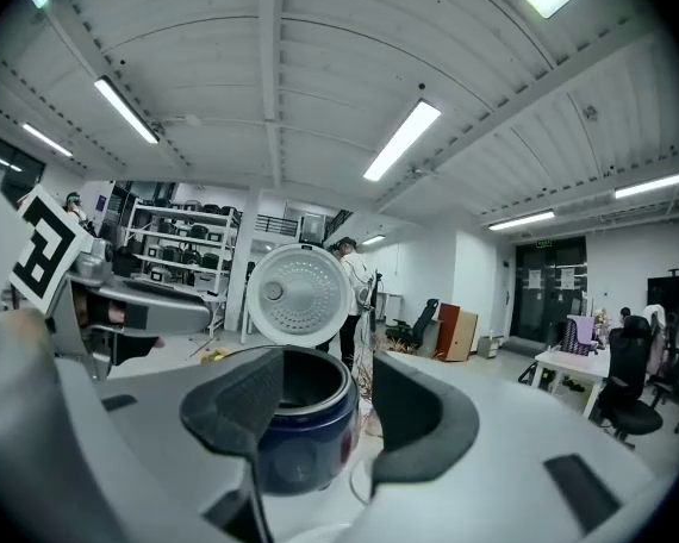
Checking the spot at (398, 262) against the spot at (322, 339), the one with less depth is the spot at (322, 339).
The z-distance from the camera to the spot at (188, 211) is 2.2 meters.
The z-distance from the camera to the spot at (170, 180) is 2.5 meters.
From the spot at (194, 257) to the spot at (188, 211) it is 0.8 meters.
A straight line from the spot at (170, 180) to the spot at (398, 262) would be 5.5 meters long.
A string stretched from the spot at (341, 164) to the spot at (485, 262) would measure 3.4 meters.
Measured from the camera, the spot at (341, 164) is 2.5 meters away.
The distance from the camera to the spot at (485, 262) exceeds that to the spot at (194, 257) by 0.8 meters.
